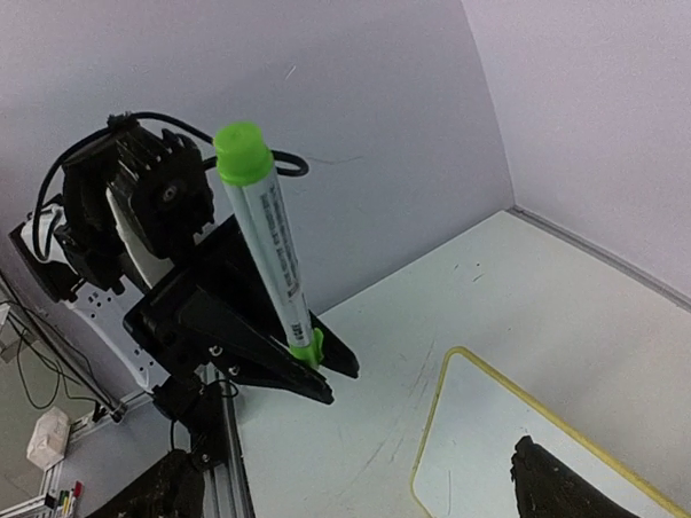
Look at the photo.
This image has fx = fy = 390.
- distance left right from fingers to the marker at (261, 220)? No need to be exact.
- About 0.02 m to the left.
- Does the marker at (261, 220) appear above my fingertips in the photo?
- Yes.
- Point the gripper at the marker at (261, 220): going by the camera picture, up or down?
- I'd say up.
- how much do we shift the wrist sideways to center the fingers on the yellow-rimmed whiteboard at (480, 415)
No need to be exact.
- Roughly 0.11 m to the right.
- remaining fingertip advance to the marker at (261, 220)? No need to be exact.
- 0.02 m from the fingertips.
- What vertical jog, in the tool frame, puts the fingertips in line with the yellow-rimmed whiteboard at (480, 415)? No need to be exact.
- Move the gripper 0.17 m down.
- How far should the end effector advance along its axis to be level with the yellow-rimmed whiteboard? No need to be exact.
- The yellow-rimmed whiteboard is 0.17 m ahead.
